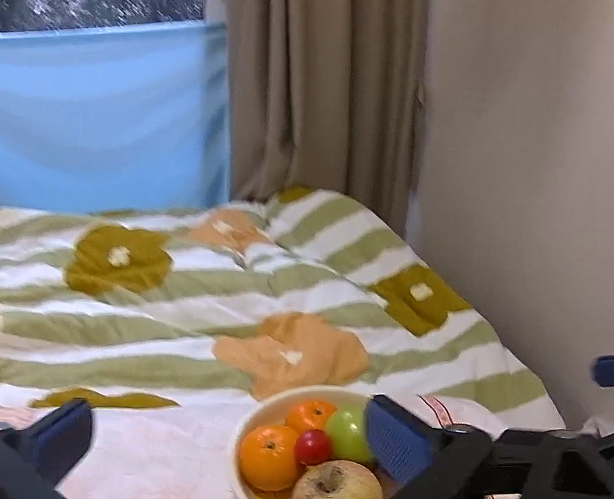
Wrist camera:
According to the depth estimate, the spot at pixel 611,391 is 0.86 m from the camera.
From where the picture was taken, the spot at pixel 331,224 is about 1.29 m away.
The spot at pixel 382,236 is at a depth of 1.25 m.
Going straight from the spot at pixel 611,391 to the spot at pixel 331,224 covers 0.82 m.
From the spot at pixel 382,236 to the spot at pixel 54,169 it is 1.07 m.
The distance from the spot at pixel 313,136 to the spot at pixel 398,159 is 0.35 m.
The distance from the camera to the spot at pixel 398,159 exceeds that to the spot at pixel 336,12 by 0.30 m.
